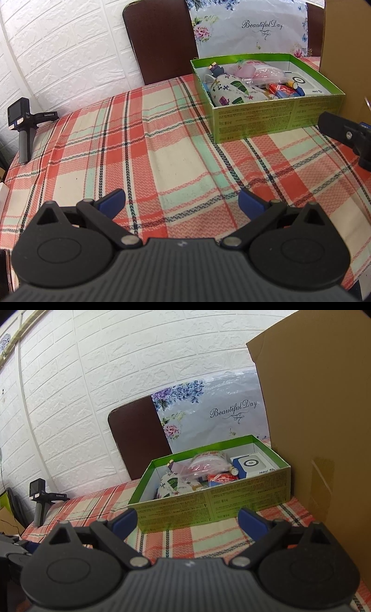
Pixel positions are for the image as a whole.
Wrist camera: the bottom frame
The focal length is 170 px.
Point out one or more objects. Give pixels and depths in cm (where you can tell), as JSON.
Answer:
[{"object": "red packet", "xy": [220, 478], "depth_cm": 32.5}, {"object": "grip", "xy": [40, 498]}, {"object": "patterned fabric pouch", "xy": [174, 484], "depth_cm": 33.4}, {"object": "tall cardboard box", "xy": [320, 426], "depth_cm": 15.0}, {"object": "green box", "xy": [209, 507], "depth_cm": 26.4}]

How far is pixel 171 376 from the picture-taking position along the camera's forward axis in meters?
0.489

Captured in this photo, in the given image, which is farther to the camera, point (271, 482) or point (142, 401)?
point (142, 401)

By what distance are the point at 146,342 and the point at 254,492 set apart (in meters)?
0.541

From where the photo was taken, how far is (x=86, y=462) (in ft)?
1.831

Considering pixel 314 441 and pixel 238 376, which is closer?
pixel 314 441

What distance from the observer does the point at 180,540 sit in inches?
10.16

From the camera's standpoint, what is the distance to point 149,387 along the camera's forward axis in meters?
0.494

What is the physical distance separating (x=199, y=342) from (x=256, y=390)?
249 millimetres

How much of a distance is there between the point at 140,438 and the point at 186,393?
0.202 metres

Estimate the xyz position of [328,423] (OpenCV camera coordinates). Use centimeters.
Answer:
(14.7, -4.9, 13.5)

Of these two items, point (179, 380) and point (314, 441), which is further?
point (179, 380)

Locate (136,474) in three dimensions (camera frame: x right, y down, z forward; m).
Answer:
(-0.183, 0.013, 0.575)

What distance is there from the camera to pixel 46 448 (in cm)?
51.4

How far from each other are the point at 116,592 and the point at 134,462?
21.65 inches

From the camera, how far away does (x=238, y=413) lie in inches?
20.72

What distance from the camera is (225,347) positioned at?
46.6cm

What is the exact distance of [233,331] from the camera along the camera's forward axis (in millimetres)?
443
